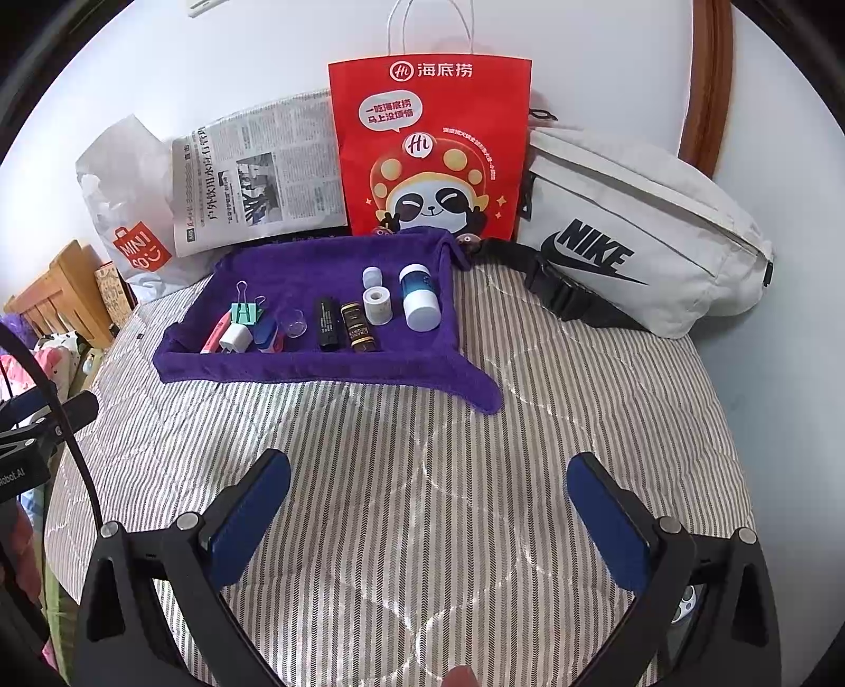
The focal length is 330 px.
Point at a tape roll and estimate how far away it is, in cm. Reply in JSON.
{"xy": [376, 296], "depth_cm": 33.9}
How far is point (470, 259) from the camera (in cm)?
41.2
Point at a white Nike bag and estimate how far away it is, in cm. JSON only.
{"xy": [632, 223], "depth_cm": 27.9}
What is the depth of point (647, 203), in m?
0.26
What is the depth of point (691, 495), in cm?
21.1
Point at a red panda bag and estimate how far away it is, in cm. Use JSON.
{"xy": [432, 132], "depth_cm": 31.4}
